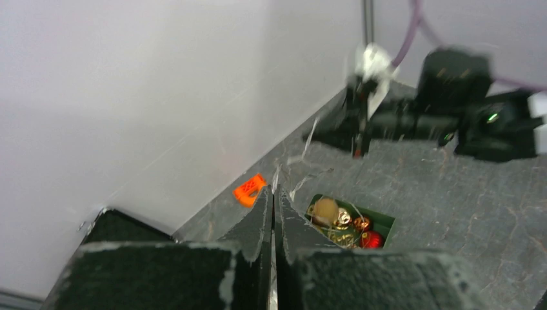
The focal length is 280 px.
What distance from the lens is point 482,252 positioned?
575 millimetres

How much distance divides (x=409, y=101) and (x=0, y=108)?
2.072ft

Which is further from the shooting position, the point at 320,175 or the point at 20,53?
the point at 320,175

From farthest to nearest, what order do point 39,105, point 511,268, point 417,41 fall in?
1. point 417,41
2. point 511,268
3. point 39,105

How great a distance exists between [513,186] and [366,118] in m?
0.531

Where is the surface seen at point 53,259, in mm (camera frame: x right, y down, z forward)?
(-509, 233, 628)

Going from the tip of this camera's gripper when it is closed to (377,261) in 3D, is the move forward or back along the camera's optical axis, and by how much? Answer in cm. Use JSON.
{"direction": "back", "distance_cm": 11.7}

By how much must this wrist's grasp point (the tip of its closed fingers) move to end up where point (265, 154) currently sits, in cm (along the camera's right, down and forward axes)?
(-3.9, -2.4, 75.9)

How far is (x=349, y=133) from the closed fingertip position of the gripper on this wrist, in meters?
0.261

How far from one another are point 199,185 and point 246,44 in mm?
404

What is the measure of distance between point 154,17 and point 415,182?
2.295 ft

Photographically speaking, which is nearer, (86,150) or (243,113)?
(86,150)

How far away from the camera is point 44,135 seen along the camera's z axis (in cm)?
51.0

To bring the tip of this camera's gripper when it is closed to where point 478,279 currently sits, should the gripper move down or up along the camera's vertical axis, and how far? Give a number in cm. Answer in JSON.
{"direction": "down", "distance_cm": 22.5}

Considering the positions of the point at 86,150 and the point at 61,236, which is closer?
the point at 86,150

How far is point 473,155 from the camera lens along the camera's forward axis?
345mm

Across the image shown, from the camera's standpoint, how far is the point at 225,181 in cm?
86.5

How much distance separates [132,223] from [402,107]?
64.7 cm

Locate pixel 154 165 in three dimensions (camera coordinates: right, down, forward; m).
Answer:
(-0.303, 0.021, 0.683)

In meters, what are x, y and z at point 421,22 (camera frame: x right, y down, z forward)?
(0.413, -0.384, 0.798)

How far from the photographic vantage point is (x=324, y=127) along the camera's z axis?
0.420 metres

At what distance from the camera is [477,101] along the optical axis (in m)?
0.312

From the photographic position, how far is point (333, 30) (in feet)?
2.813

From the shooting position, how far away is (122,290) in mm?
30

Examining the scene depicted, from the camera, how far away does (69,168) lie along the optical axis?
56.3 centimetres

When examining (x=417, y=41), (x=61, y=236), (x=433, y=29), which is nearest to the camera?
(x=61, y=236)

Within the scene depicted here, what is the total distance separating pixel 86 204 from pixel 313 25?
739mm
